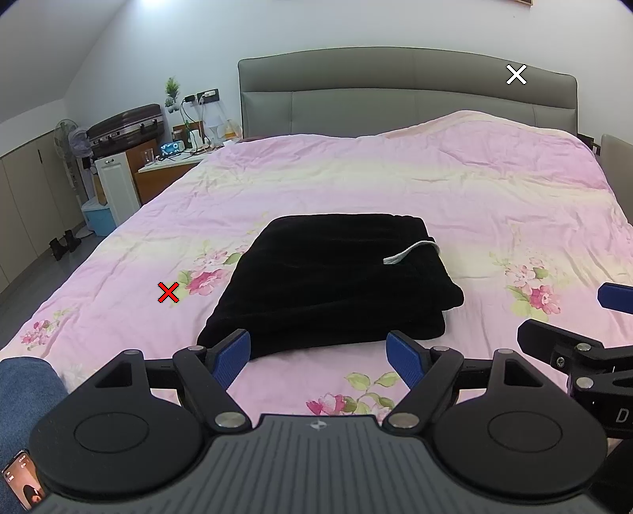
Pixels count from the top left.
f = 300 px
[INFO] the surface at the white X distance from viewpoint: 976 mm.
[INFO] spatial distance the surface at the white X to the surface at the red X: 1671 mm.
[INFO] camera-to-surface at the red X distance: 440 mm.
